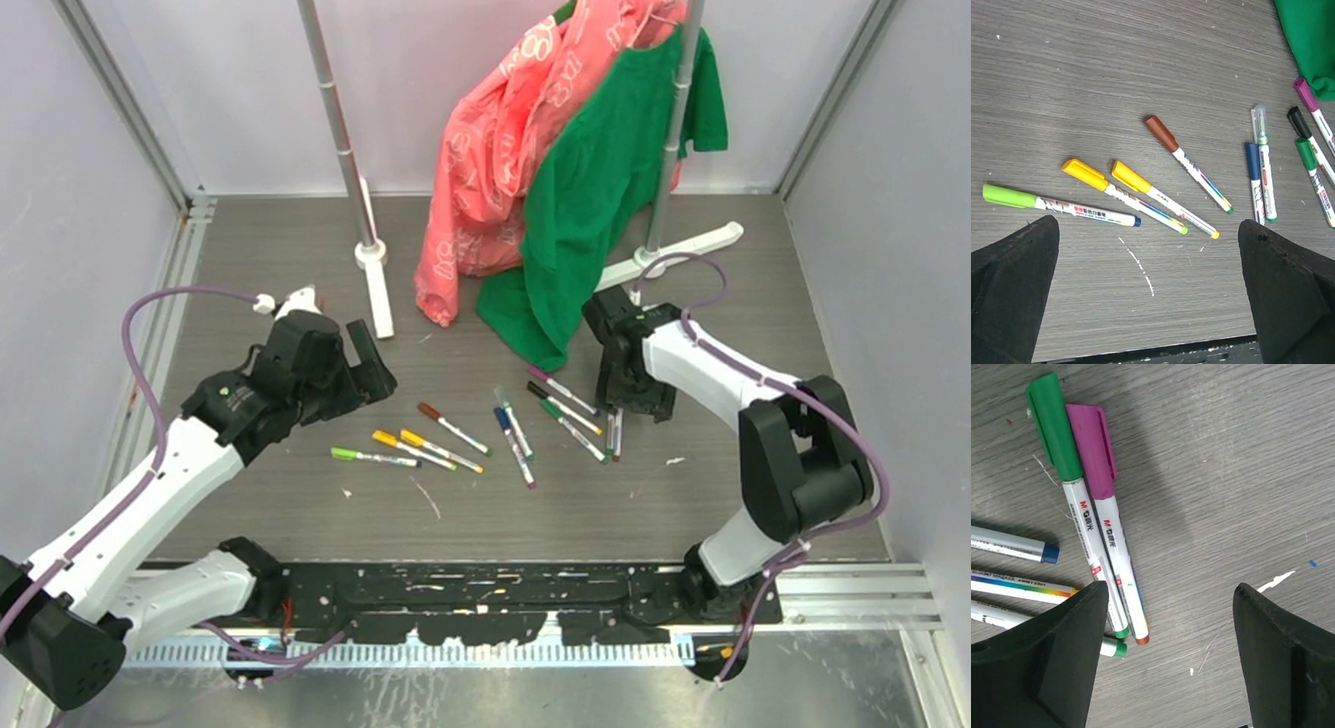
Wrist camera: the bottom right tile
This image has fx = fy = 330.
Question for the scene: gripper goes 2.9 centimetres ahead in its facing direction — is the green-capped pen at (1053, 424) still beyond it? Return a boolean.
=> True
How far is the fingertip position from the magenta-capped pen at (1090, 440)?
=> 7.3 centimetres
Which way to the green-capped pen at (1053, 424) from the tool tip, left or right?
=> Left
